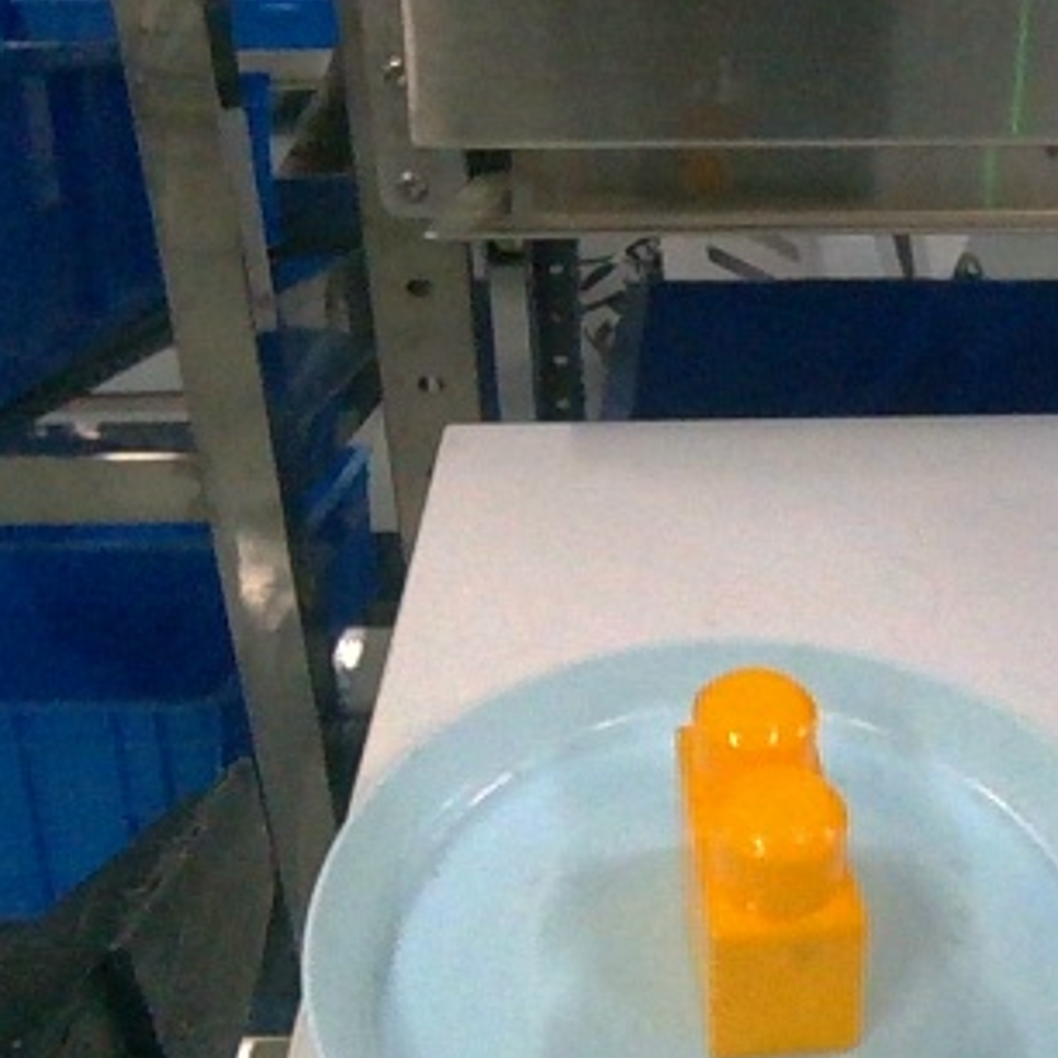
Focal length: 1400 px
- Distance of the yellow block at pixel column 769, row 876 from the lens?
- around 25.4 cm
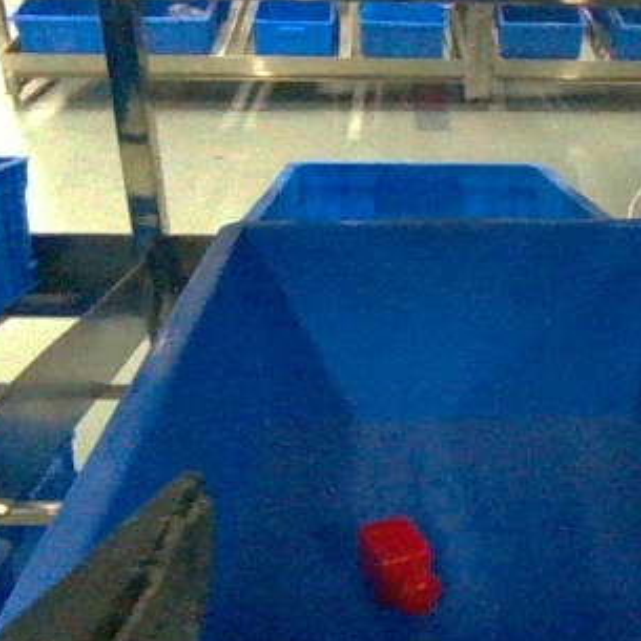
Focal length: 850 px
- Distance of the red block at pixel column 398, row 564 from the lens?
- around 47.7 cm
